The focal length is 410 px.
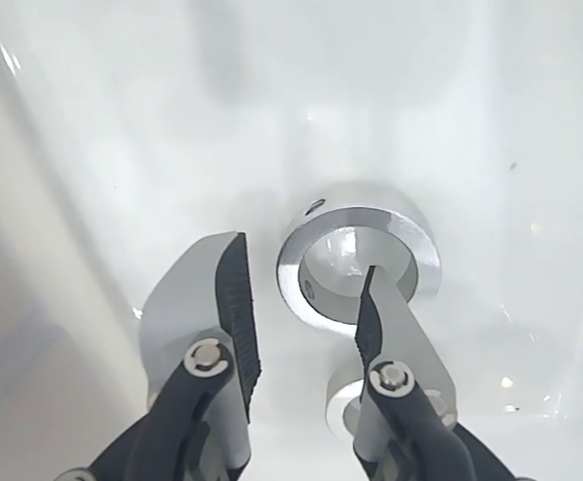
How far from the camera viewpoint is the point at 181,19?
112 mm

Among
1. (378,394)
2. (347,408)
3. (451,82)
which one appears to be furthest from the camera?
(347,408)

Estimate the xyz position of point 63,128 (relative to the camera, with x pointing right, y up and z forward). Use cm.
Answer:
(-7.1, 3.5, 13.0)

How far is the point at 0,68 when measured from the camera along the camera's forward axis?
12.3 cm

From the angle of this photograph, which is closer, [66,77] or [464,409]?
[66,77]

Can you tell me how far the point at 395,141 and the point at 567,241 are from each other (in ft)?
0.216

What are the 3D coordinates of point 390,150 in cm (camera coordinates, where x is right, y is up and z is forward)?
(2.9, 2.6, 12.3)

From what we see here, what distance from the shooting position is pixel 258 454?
0.198 m

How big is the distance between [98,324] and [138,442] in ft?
0.365

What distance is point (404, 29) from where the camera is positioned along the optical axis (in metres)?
0.108

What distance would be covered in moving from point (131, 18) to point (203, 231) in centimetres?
6.5

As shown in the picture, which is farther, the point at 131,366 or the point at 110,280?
the point at 131,366

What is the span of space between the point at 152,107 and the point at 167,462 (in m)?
0.098

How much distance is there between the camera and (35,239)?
0.151 metres

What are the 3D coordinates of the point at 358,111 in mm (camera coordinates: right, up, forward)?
(19, 36, 118)

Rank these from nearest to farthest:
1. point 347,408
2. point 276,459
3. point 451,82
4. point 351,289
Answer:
point 451,82, point 351,289, point 347,408, point 276,459

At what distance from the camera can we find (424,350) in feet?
0.315

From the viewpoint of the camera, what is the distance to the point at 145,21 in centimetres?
11.4

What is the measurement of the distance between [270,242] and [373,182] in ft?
0.130

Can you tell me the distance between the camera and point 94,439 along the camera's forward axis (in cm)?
17.5

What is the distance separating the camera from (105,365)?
0.178 metres

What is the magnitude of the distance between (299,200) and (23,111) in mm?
90
